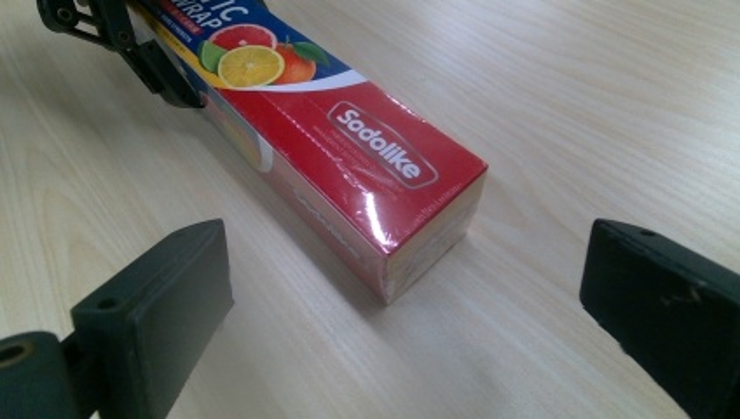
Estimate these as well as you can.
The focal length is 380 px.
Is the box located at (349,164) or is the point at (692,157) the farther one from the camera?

the point at (692,157)

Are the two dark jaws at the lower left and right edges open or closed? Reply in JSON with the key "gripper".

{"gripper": "open"}

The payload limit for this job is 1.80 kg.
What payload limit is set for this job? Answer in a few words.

1.80 kg

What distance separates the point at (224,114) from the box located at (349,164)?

~7.9 centimetres

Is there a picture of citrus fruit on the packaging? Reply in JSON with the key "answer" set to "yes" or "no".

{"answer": "yes"}

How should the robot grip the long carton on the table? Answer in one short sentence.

Grip it gently across its narrow width so the cardboard isn't crushed.

